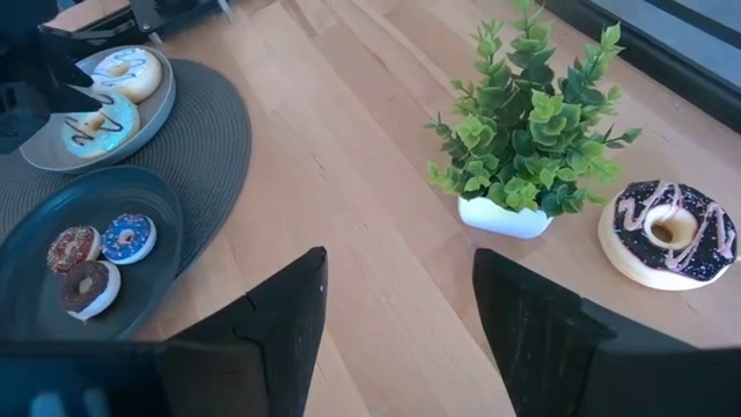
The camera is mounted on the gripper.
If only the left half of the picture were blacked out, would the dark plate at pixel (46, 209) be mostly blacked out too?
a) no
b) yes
b
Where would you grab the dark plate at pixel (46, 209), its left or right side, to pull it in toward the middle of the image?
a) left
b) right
b
